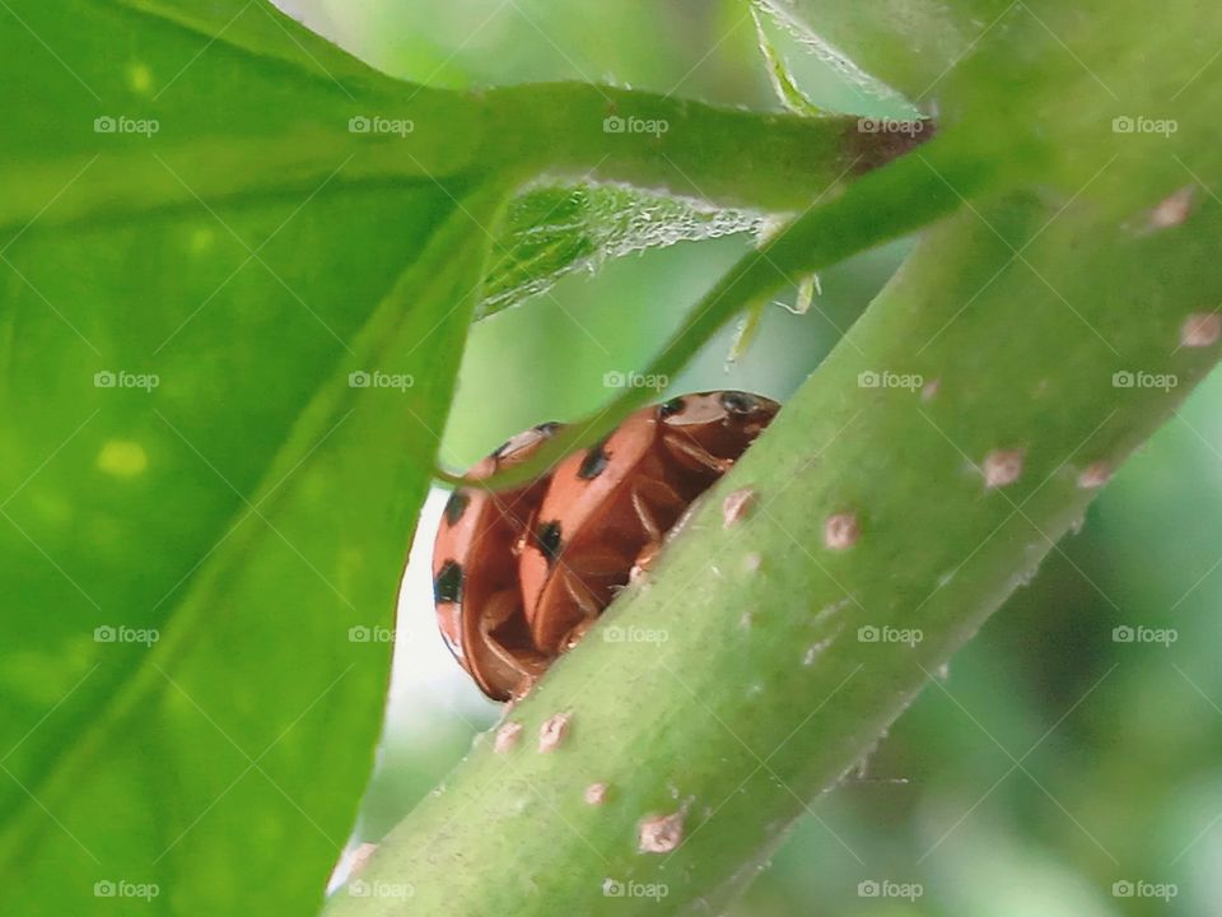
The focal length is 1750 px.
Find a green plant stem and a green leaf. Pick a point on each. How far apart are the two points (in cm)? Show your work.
Green plant stem: pixel (783, 268), depth ~ 4.3 cm
Green leaf: pixel (593, 233), depth ~ 5.1 cm
Offset across the image ~ 0.5 cm
Depth offset = 5.1 - 4.3 = 0.8 cm
Straight-line distance = sqrt(offset across the image**2 + depth offset**2) = sqrt(0.5**2 + 0.8**2) = 0.9 cm
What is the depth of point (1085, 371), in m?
0.045
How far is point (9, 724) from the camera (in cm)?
4.3
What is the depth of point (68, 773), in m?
0.043
